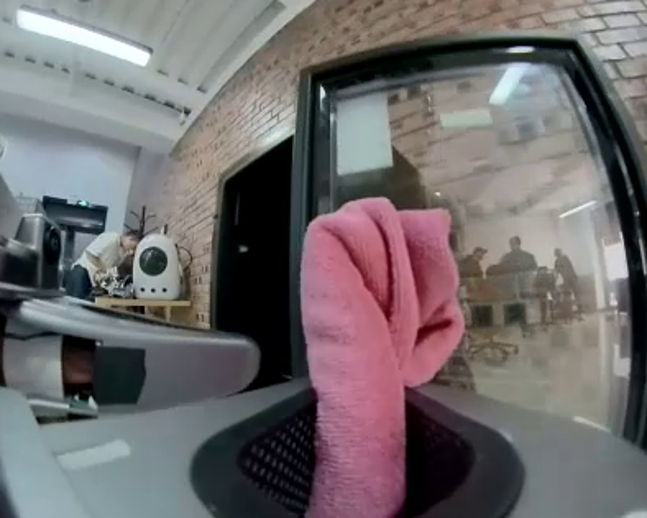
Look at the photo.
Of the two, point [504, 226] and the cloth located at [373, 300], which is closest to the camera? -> The cloth located at [373, 300].
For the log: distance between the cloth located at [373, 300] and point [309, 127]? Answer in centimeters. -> 24.6 cm.
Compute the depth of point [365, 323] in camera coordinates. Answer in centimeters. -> 8.0 cm.
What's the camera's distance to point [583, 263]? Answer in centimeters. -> 15.0 cm.
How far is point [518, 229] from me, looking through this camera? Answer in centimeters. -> 18.7 cm.
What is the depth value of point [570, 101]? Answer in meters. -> 0.160 m.
